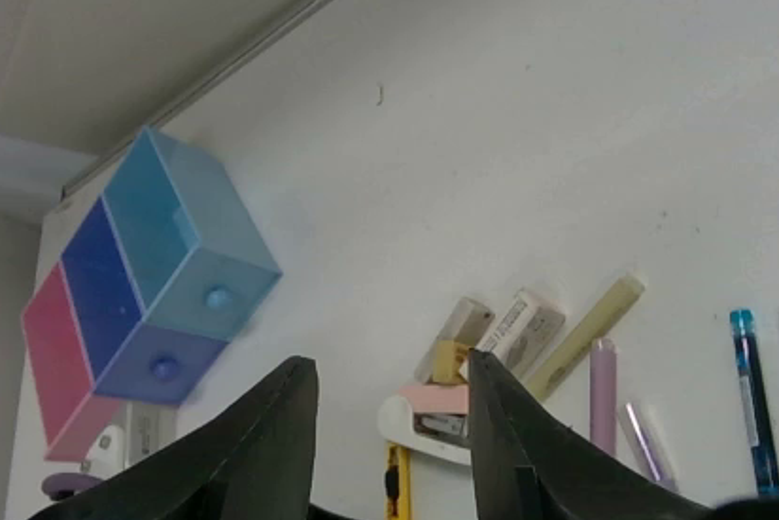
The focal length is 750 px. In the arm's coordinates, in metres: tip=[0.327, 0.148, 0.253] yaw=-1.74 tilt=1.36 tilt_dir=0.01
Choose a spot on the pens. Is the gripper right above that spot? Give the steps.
Pens: pixel (745, 403)
Going straight down, the gripper lands at: (765, 489)
Offset right in the image ≈ 0.001 m
Offset up in the image ≈ 0.035 m
Image right, in the arm's axes = (cos(yaw), sin(yaw)) = (cos(-1.74), sin(-1.74)) = (-0.168, -0.986)
Image up, in the arm's axes = (-sin(yaw), cos(yaw)) = (0.986, -0.168)
Move = offset right · image right + offset up · image up = 0.001 · (-0.168, -0.986) + 0.035 · (0.986, -0.168) = (0.034, -0.007) m
New position = tip + move = (0.327, 0.148) + (0.034, -0.007) = (0.361, 0.141) m
Length of the move = √(0.034² + (-0.007)²) = 0.035 m
Lined up (within 0.02 m)? 0.035 ≥ 0.02, so no
